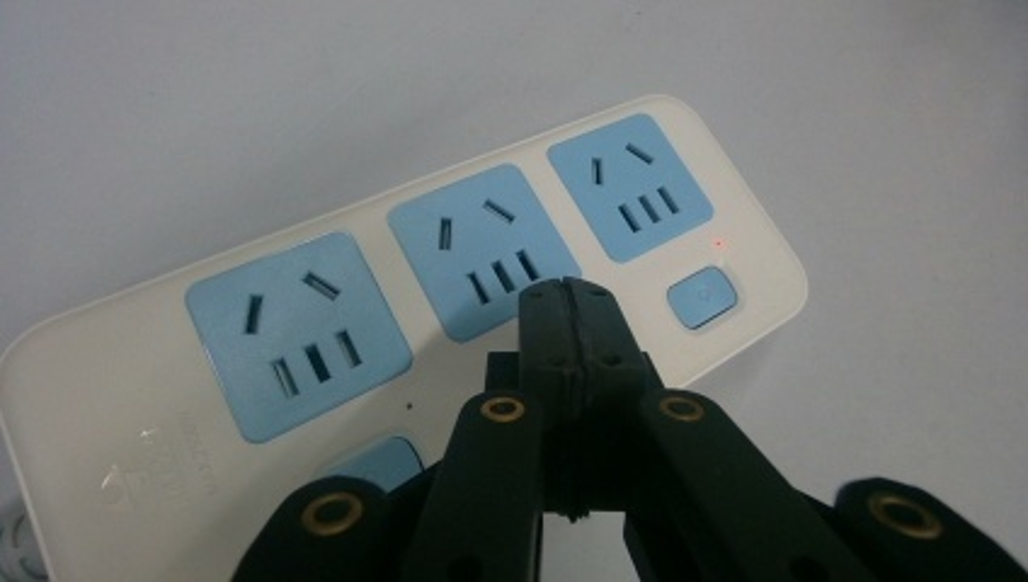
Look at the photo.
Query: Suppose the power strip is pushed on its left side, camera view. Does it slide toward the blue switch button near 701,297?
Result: yes
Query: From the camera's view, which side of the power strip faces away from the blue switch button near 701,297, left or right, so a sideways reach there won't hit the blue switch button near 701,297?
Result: left
